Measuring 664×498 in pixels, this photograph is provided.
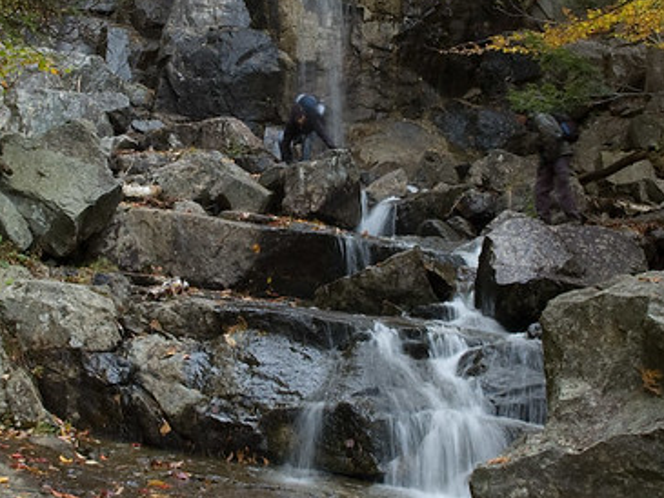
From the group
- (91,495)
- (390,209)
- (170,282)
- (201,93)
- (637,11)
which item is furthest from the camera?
(201,93)

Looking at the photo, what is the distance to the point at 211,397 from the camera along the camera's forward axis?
8.76 metres

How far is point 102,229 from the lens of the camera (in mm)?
11480

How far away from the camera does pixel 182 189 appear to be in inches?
550

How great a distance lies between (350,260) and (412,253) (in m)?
1.08

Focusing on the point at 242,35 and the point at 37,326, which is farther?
the point at 242,35

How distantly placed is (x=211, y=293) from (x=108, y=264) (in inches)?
53.4

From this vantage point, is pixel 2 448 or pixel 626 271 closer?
pixel 2 448

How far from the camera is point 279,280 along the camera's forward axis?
12050 millimetres

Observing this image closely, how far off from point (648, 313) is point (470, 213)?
11.1m

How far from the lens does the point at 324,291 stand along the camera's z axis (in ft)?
37.8

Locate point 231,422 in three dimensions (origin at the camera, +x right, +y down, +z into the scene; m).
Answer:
(-0.94, 1.61, 8.58)

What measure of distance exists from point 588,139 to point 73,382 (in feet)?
48.8

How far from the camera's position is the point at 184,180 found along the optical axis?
46.3ft

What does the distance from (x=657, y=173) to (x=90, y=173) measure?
1103 cm

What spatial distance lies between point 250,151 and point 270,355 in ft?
29.1

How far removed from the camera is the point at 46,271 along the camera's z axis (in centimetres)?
1025

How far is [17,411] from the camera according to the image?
8046 mm

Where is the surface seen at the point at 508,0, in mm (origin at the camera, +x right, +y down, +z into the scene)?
(4529, -6423, 23554)

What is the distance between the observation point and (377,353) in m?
9.55

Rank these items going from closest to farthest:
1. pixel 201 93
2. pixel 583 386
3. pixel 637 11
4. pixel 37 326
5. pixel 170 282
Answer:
pixel 583 386 → pixel 37 326 → pixel 170 282 → pixel 637 11 → pixel 201 93

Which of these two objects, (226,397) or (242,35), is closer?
(226,397)

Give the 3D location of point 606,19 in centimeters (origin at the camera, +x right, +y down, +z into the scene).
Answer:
(408, -345, 1375)
